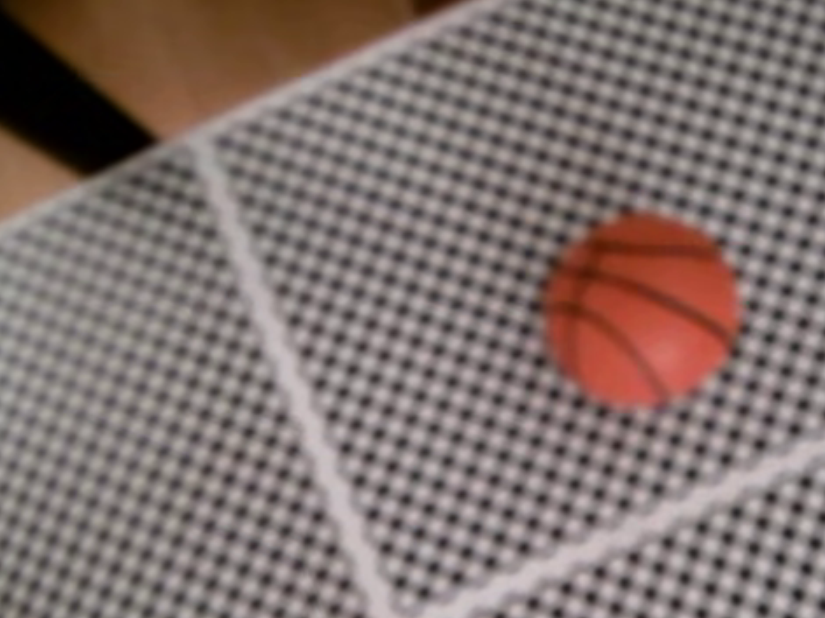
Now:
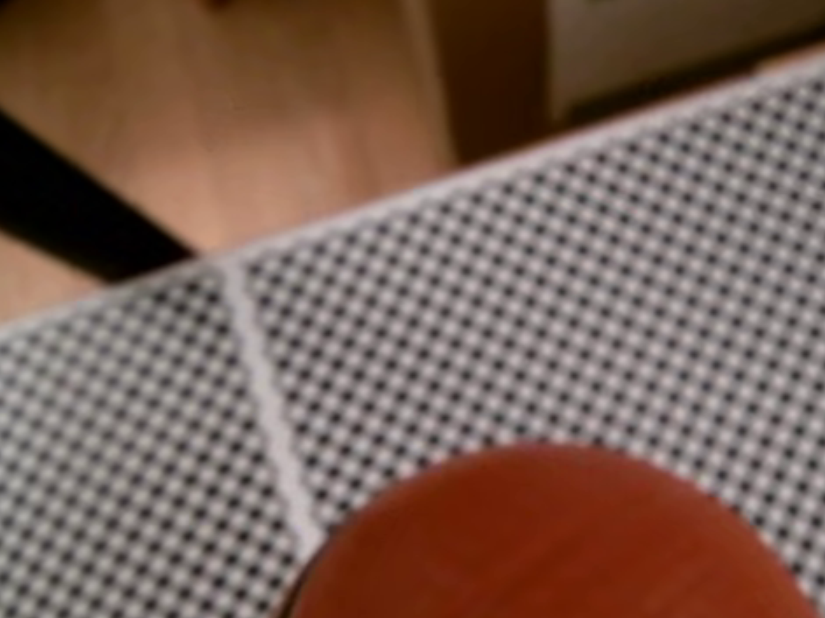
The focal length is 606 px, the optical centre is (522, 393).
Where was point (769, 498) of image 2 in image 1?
[754, 305]
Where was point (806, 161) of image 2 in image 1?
out of view
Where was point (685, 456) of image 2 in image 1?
hidden
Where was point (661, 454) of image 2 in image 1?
hidden
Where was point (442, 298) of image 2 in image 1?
[408, 148]
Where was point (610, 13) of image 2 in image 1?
out of view
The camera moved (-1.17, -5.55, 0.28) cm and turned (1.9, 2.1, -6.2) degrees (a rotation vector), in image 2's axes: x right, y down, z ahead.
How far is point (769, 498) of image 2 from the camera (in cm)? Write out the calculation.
Match in image 1: (754, 305)
Lens distortion: small
With the camera's turn undone = (754, 305) rotated by (-1.9, -2.1, 6.2) degrees = (735, 350)
Disparity in y = 350 - 498 = -148 px
Pixels from centre = 350 - 393 = -43 px
Depth = (focal length * move down - pixels from centre * move ahead) / disparity = (606 * (-5.55) - (-43) * 0.28) / (-148) = (-3363.3 - (-12.04)) / (-148) = -3351.26 / (-148) = 22.6 cm
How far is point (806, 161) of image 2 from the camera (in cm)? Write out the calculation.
Match in image 1: out of view, so can't triangulate
Depth ≈ 24.3 cm
